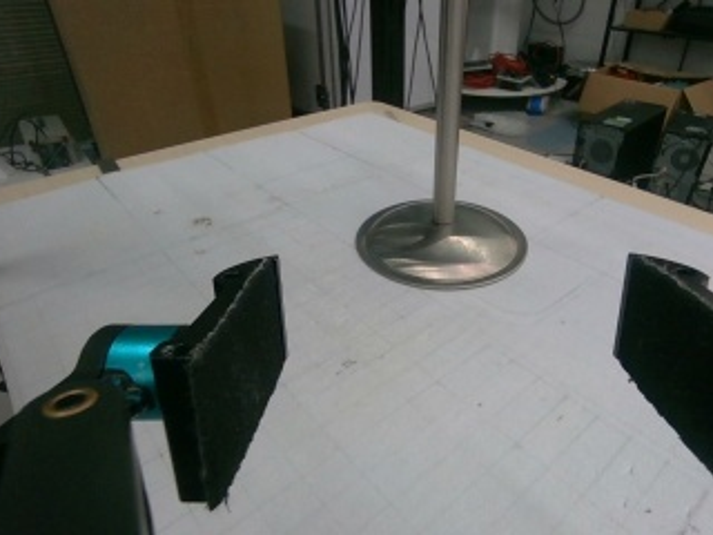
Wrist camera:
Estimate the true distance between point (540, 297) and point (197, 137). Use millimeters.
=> Just about 1926 millimeters.
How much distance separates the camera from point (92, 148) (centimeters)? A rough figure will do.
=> About 205 centimeters from the camera.
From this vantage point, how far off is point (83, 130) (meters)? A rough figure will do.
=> Close to 2.21 meters.
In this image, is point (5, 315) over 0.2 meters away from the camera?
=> yes
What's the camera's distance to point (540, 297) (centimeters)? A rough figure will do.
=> Roughly 35 centimeters.
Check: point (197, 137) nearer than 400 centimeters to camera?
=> yes
